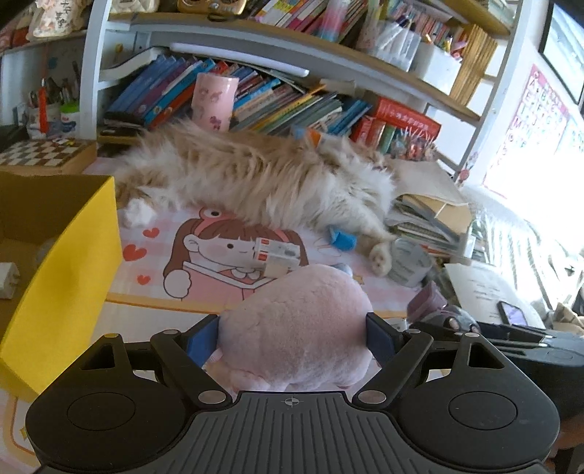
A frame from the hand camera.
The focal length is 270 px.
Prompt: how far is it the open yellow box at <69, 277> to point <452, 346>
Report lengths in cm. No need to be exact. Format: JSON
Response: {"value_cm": 25}

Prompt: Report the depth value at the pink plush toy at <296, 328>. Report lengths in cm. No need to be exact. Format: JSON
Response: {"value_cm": 12}

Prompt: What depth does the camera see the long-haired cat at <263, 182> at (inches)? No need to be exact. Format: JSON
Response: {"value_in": 16}

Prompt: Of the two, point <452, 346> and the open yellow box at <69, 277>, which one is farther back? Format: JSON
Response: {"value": "open yellow box at <69, 277>"}

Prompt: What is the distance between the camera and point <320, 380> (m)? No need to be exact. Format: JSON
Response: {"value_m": 0.13}

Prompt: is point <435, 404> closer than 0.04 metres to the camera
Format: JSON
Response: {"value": false}

